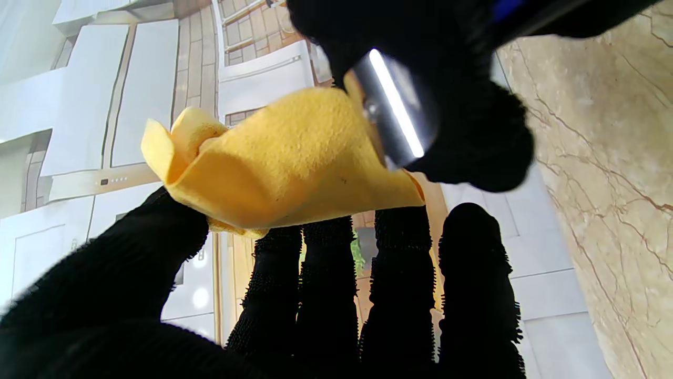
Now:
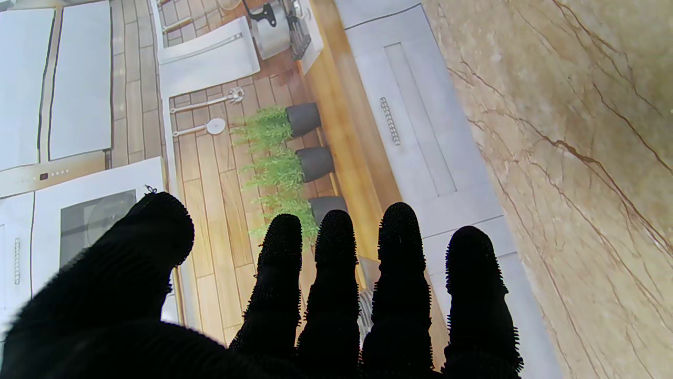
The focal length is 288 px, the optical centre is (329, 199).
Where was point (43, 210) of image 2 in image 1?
[100, 214]
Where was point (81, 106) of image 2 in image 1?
[144, 117]
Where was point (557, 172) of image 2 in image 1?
[659, 239]
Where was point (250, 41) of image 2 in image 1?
[308, 64]
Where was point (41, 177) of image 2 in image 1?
[102, 182]
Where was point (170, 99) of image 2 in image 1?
[227, 116]
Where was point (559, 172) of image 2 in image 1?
[662, 240]
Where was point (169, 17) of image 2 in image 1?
[232, 37]
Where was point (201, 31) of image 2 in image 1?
[261, 52]
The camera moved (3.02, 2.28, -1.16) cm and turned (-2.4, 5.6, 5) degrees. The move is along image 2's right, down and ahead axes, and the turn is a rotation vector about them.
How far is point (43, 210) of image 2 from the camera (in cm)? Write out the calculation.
Same point in image 1: (100, 214)
Lens distortion: small
Without the rotation = (100, 214) rotated by (2.4, -5.6, -5) degrees = (53, 226)
Shift in y = 226 - 210 = 16 px
Pixels from centre = 226 - 199 = 27 px
Depth = (focal length * move down - pixels from centre * move ahead) / shift = (288 * 2.28 - 27 * (-1.16)) / 16 = (656.64 - (-31.32)) / 16 = 687.96 / 16 = 43.0 cm
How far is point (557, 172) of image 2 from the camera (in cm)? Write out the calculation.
Same point in image 1: (659, 239)
Lens distortion: too large to triangulate
Depth: about 24.3 cm
